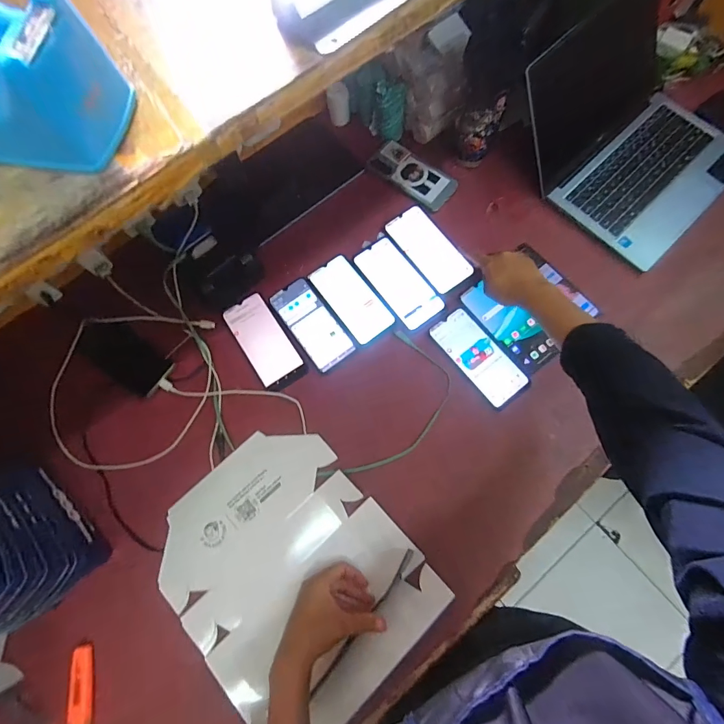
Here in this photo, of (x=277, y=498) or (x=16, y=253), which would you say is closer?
(x=16, y=253)

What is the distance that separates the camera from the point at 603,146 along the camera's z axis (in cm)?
69.2

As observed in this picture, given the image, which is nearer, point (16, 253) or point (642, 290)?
point (16, 253)

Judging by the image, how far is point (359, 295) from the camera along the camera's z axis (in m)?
0.633

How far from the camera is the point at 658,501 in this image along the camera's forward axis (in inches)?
11.71

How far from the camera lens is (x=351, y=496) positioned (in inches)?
21.21

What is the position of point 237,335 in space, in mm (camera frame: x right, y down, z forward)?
(-203, -43, 620)

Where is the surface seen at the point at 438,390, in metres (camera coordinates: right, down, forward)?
(0.117, 0.043, 0.583)

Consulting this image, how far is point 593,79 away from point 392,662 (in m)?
0.978

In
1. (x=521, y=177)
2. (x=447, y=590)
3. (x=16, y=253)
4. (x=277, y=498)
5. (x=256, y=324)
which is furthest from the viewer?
(x=521, y=177)

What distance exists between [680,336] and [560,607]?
67.0 cm

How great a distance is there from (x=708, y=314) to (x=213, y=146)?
0.758 metres

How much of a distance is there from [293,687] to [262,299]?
0.516 m

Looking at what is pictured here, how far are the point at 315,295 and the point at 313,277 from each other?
0.032 meters

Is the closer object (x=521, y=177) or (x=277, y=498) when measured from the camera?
(x=277, y=498)

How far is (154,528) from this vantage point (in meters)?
0.558

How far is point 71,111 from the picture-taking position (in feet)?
0.573

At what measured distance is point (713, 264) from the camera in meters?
0.607

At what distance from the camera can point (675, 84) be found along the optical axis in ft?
2.421

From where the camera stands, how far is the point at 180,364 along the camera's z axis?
0.616 m

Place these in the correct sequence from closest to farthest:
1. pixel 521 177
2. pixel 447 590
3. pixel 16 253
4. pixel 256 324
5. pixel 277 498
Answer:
pixel 16 253
pixel 447 590
pixel 277 498
pixel 256 324
pixel 521 177

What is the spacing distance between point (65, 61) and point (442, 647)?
65.0 centimetres

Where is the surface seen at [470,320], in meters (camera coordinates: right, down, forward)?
(0.174, -0.067, 0.616)
